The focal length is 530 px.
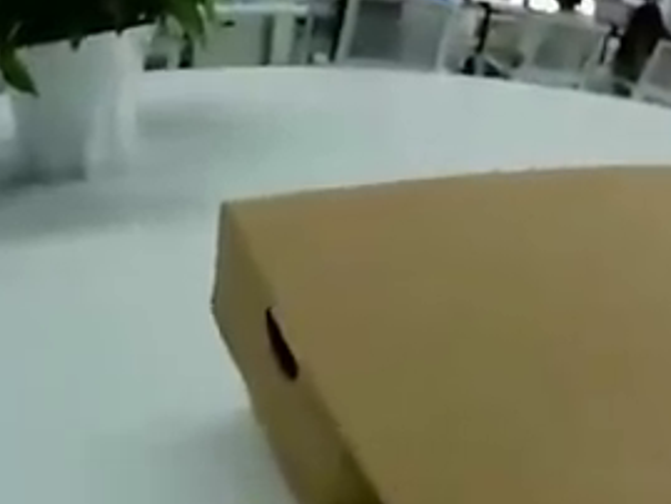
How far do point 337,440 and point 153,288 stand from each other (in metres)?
0.242

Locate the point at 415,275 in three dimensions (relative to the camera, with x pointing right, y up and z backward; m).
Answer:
(0.019, -0.006, -0.128)

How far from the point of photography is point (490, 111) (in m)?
0.730

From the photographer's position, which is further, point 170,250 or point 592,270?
point 170,250

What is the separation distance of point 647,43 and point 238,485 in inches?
125.32

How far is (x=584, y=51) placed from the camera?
230.7cm

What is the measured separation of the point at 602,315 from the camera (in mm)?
116

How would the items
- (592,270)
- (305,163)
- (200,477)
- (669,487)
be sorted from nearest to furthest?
1. (669,487)
2. (592,270)
3. (200,477)
4. (305,163)

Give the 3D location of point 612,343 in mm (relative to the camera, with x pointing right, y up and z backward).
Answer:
(62, -21, -107)

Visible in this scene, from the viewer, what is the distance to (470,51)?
2900mm

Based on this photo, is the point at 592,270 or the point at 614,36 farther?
the point at 614,36

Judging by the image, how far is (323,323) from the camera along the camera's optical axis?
0.374 ft

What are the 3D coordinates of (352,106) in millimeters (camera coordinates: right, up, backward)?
(16, 193, -697)

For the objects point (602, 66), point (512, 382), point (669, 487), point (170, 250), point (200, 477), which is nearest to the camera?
point (669, 487)

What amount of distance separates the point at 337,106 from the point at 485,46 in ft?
8.748

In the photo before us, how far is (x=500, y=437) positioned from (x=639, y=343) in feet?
0.161

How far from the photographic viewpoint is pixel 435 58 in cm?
206.9

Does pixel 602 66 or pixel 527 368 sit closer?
pixel 527 368

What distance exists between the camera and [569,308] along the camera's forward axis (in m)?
0.117

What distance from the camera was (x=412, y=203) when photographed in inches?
6.39

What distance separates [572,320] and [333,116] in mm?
569

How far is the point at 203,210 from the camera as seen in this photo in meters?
0.397

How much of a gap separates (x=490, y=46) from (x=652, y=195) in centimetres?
309.6
